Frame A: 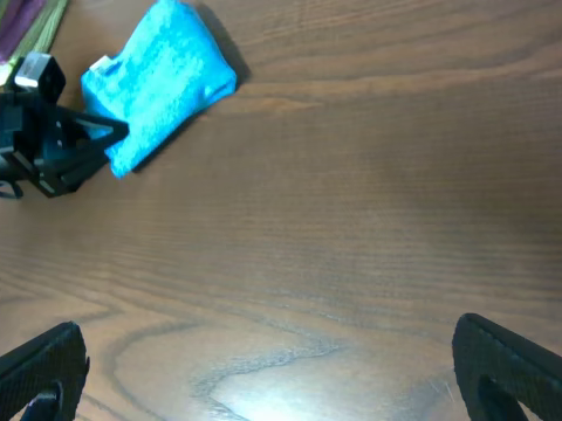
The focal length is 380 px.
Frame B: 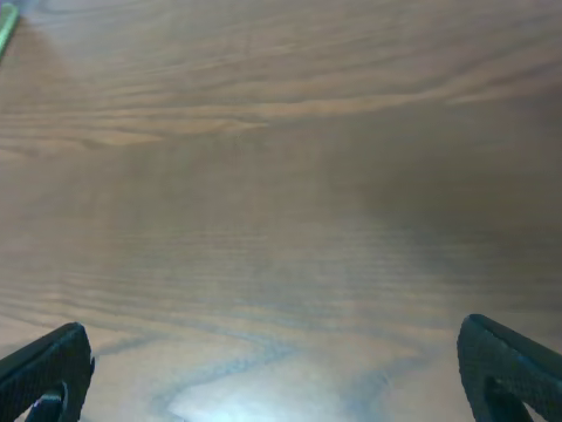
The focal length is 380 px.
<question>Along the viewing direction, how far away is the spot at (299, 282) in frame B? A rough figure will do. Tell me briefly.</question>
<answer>Estimated at 0.27 m.</answer>
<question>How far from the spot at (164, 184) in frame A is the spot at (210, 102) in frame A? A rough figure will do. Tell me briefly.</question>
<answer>They're about 0.09 m apart.</answer>
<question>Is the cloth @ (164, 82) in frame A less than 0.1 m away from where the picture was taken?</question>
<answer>No.</answer>
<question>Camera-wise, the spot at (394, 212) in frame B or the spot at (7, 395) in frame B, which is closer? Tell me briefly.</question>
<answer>It's the spot at (7, 395) in frame B.</answer>
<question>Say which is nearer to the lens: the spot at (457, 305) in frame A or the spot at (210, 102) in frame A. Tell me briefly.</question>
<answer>Should be the spot at (457, 305) in frame A.</answer>
